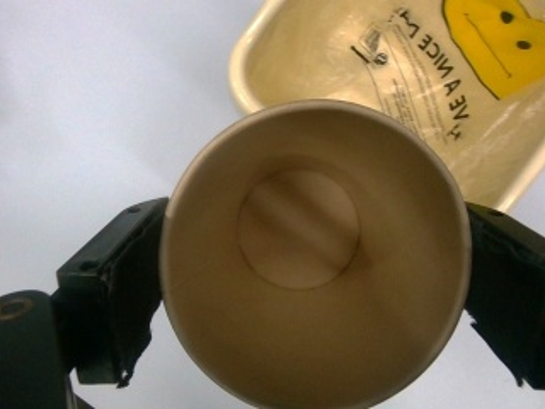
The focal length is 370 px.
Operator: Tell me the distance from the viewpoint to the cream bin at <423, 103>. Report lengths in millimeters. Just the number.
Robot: 309
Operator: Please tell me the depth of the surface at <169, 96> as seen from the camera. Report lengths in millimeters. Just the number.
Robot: 324
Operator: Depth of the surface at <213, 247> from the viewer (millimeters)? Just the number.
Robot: 118
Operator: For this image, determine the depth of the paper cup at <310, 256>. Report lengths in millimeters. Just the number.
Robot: 161
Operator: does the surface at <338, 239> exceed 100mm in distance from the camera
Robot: yes
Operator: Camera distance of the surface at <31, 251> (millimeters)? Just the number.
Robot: 320
